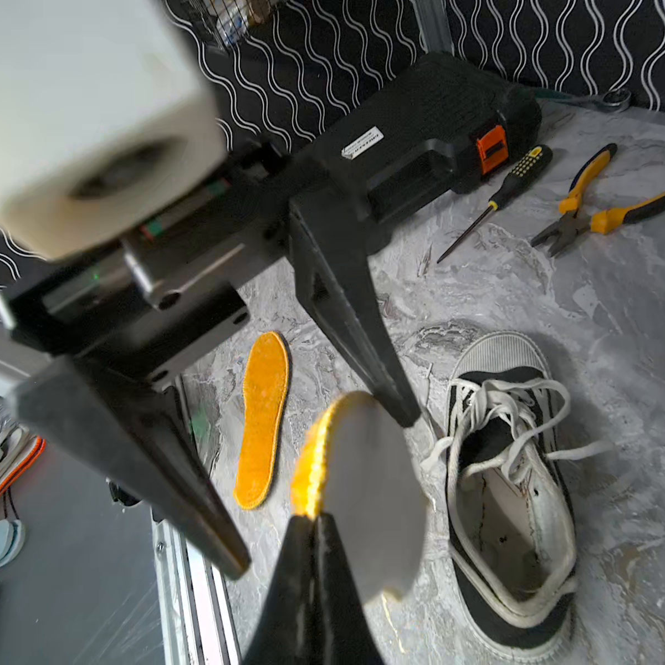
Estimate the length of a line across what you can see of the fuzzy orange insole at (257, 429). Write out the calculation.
Actual size ≈ 23.4 cm
Opposite edges: (244, 508), (274, 332)
Apparent size = sqrt((274 - 244)^2 + (508 - 332)^2) = 179 px
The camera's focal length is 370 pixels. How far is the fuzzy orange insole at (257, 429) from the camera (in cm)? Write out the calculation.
Distance = focal length * actual size / apparent size = 370 * 23.4 / 179 = 48.4 cm
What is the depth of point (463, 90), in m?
0.544
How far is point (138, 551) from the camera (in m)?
0.497
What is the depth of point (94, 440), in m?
0.110
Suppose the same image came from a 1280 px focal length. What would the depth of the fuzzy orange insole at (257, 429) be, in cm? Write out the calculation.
Distance = focal length * actual size / apparent size = 1280 * 23.4 / 179 = 167.3 cm
